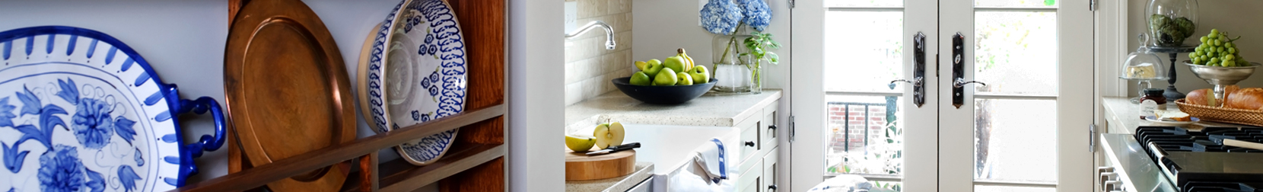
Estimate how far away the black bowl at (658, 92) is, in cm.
295.1
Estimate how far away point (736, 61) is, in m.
3.42
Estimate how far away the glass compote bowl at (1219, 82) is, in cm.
281.6
